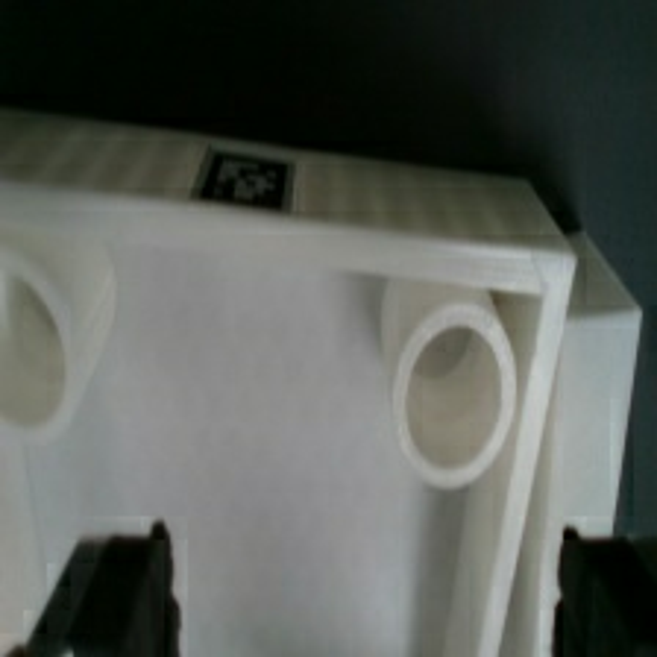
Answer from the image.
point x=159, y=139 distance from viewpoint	13 centimeters
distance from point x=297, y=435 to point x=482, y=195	7 centimeters
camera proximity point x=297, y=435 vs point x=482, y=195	point x=482, y=195
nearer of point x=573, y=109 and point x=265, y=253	point x=265, y=253
